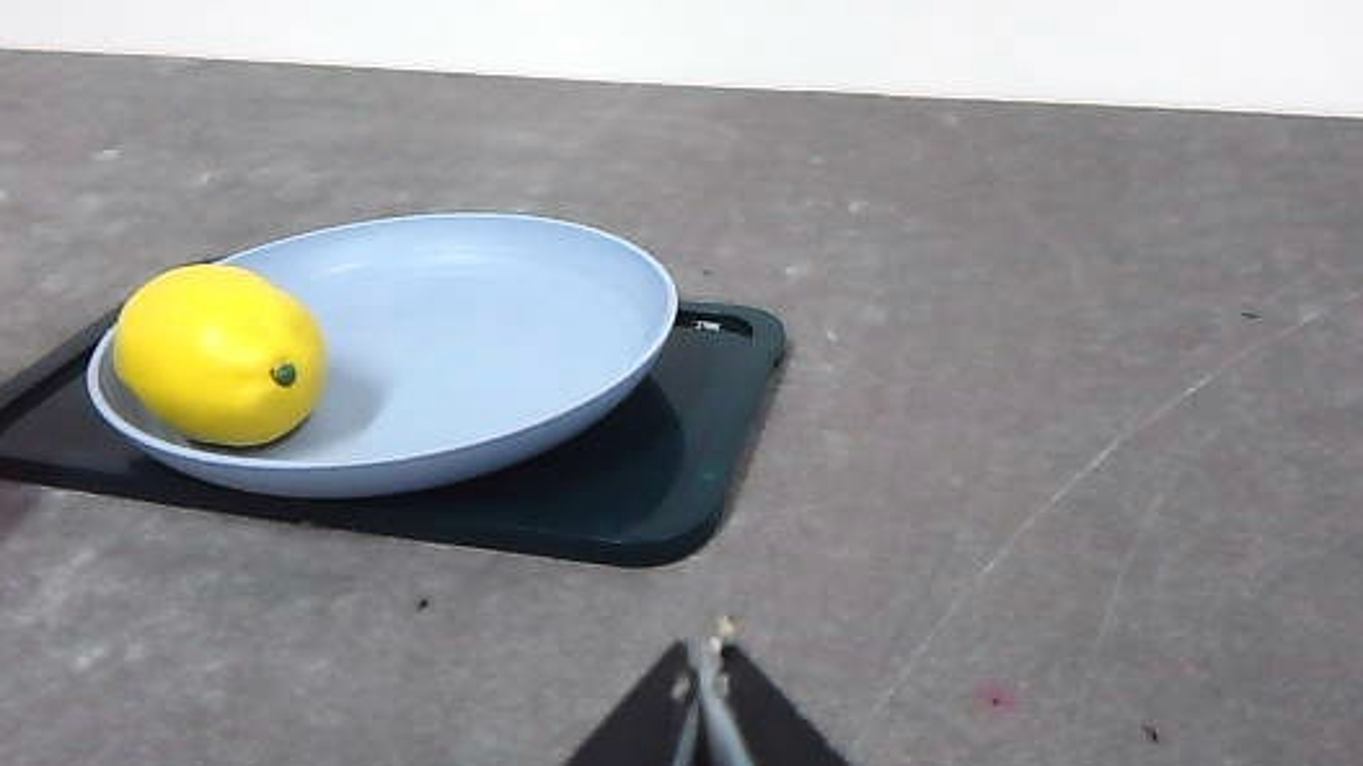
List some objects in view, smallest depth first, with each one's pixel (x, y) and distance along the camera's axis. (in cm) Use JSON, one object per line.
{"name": "yellow lemon", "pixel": [221, 353], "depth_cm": 35.3}
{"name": "light blue plate", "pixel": [464, 345], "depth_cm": 44.5}

